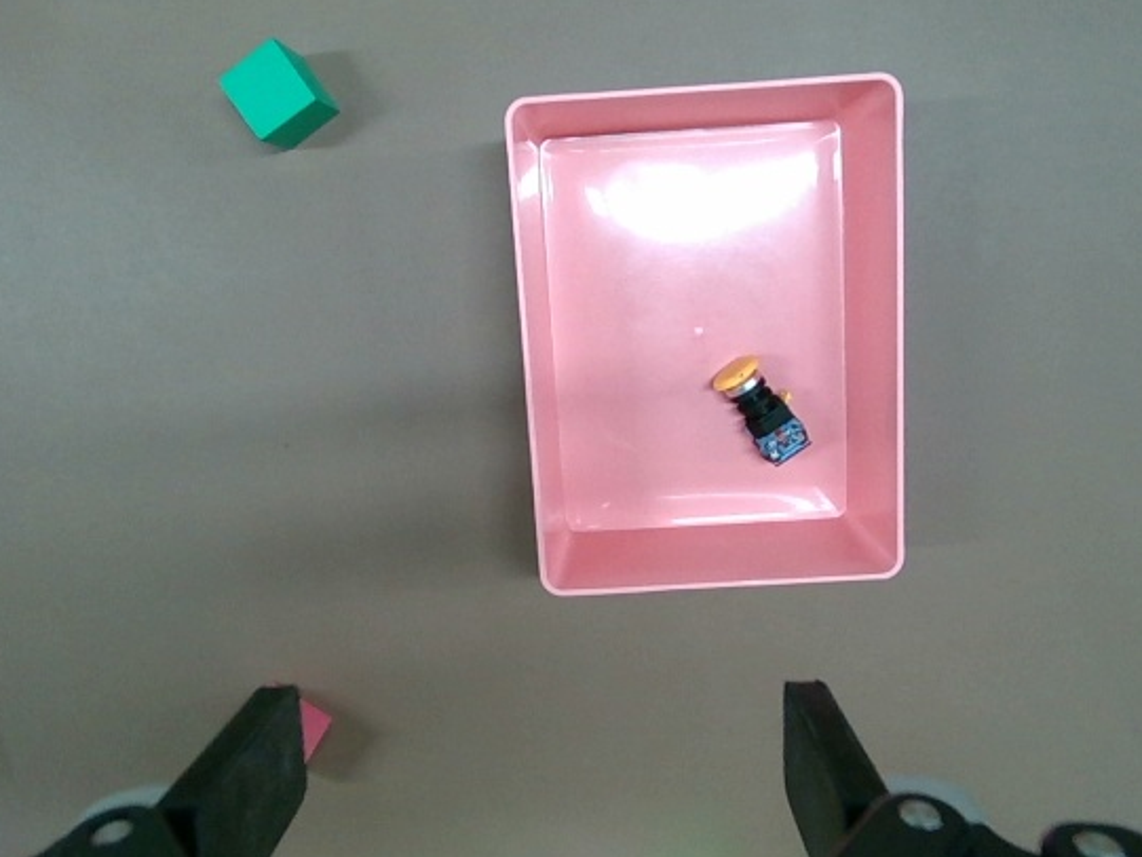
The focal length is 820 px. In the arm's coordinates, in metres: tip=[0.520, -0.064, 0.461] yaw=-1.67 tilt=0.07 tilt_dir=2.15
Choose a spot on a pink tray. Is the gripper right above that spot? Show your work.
Pink tray: at (530, 355)
Going straight down, the gripper lands at: (609, 380)
Offset right in the image ~ -0.046 m
Offset up in the image ~ 0.031 m
Image right, in the arm's axes = (cos(yaw), sin(yaw)) = (cos(-1.67), sin(-1.67)) = (-0.099, -0.995)
Image up, in the arm's axes = (-sin(yaw), cos(yaw)) = (0.995, -0.099)
Move = offset right * image right + offset up * image up = -0.046 * (-0.099, -0.995) + 0.031 * (0.995, -0.099) = (0.035, 0.043) m
New position = tip + move = (0.520, -0.064) + (0.035, 0.043) = (0.555, -0.021) m
Distance to move = sqrt(0.035**2 + 0.043**2) = 0.055 m
Lined up (within 0.02 m)? 0.055 >= 0.02, so no
